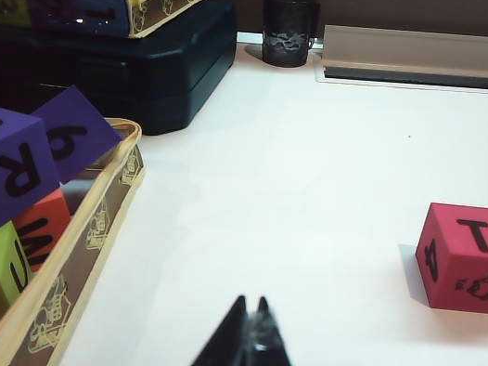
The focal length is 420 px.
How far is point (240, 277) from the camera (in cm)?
29.3
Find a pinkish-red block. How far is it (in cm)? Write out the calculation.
Position in the image: (472, 258)
Edge pixels: (468, 310), (477, 207)
Size in the image = √((477 - 468)² + (310 - 207)²) = 103 px
Actual size ≈ 6.9 cm
Distance from the camera = focal length · actual size / size in the image = 420 · 6.9 / 103 = 28.1 cm
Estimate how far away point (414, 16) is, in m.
0.700
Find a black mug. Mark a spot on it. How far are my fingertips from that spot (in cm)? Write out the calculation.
Where the fingertips would meet: at (250, 313), depth ≈ 9.5 cm
Black mug: at (290, 13), depth ≈ 62.2 cm
Forward = object depth - fingertip depth = 62.2 - 9.5 = 52.7 cm
Right of the fingertips ≈ 0.8 cm
Down from the fingertips ≈ -23.1 cm
Total distance = √(forward² + right² + down²) = √(52.7² + 0.8² + (-23.1)²) = 57.5 cm
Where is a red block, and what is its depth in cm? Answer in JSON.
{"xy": [41, 224], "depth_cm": 27.1}
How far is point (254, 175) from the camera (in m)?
0.401
